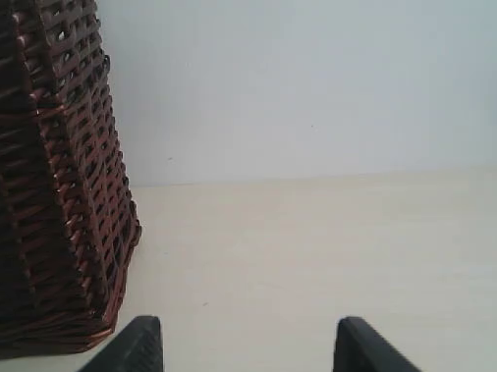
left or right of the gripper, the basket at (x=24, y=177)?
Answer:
Left.
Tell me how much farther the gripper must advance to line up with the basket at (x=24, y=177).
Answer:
0.234 m.
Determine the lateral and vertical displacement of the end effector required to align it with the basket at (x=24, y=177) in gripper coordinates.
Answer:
0.157 m to the left, 0.021 m down.
